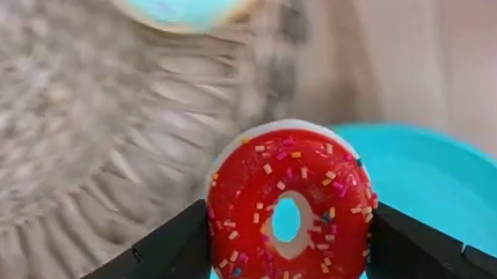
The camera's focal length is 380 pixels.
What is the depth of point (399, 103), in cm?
18.8
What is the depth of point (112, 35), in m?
0.180
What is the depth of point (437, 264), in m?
0.069
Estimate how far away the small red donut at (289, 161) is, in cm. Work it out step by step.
Physical size ≈ 4.0 cm
Opposite edges: (208, 207), (368, 232)
Size in the image = sqrt((368 - 208)^2 + (232 - 207)^2) = 162 px
Depth = focal length * physical size / size in the image = 380 * 4.0 / 162 = 9.4 cm
